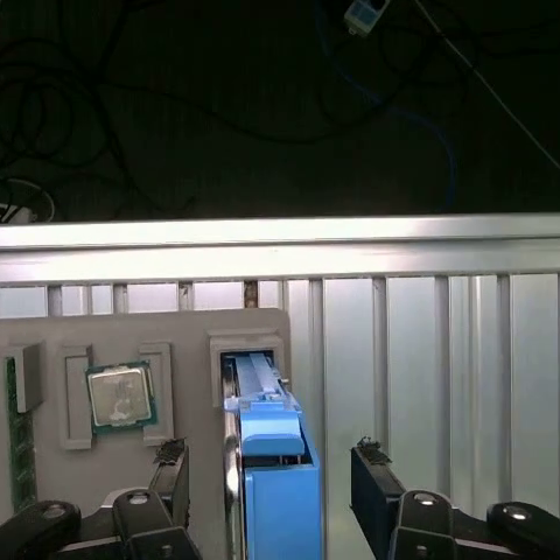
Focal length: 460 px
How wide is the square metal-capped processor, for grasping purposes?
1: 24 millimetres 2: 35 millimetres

2

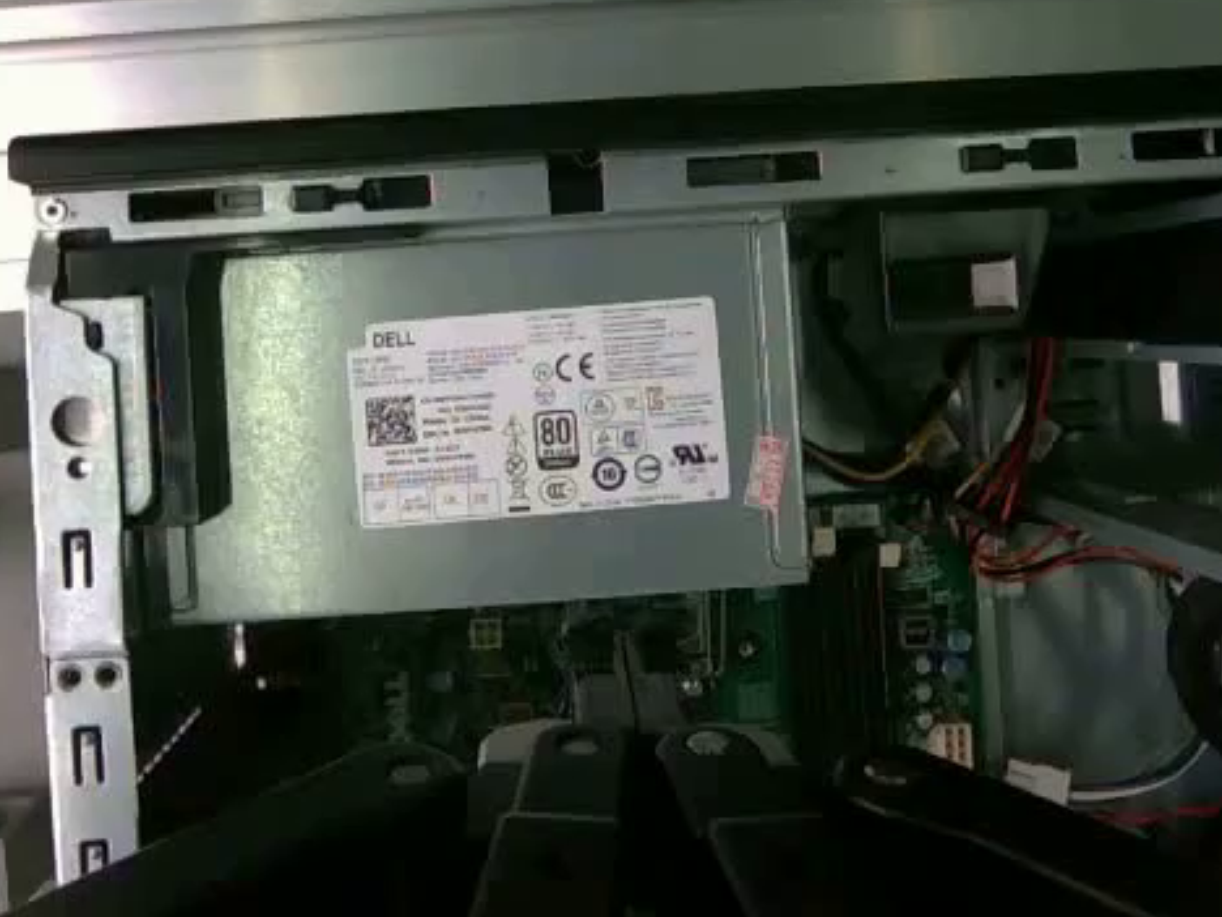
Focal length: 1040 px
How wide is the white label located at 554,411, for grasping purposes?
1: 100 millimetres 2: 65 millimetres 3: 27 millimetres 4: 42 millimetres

4

